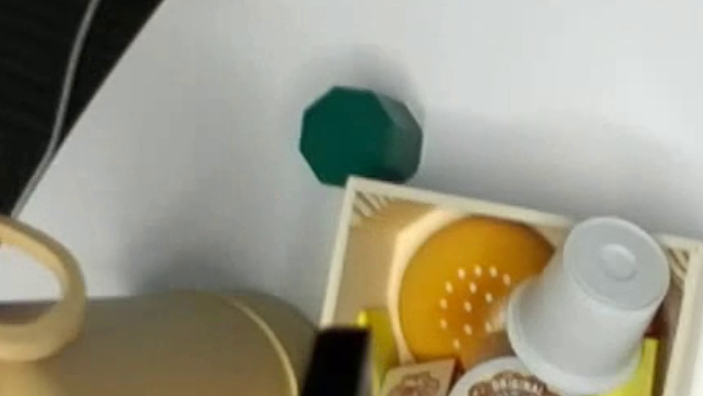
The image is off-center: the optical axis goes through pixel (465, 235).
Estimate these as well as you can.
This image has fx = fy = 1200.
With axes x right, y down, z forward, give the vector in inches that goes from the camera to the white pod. [1.6, 0.8, 15.4]
